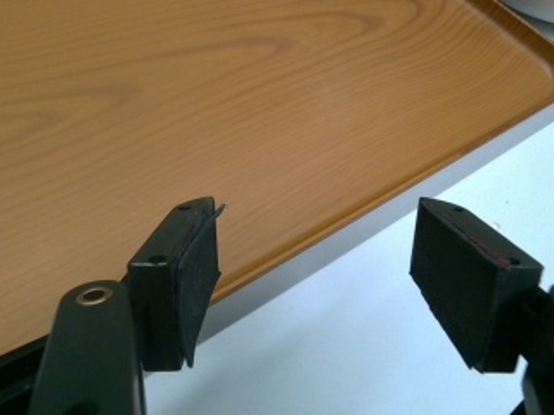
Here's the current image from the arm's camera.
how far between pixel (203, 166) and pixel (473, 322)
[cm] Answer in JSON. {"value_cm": 13.4}
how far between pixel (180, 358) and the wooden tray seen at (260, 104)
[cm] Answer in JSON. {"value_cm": 15.6}
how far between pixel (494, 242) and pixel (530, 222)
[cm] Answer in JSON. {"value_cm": 14.5}
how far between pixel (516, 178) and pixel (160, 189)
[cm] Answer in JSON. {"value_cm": 19.1}
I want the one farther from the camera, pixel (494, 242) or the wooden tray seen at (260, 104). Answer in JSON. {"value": "wooden tray seen at (260, 104)"}
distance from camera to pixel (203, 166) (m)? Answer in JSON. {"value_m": 0.179}
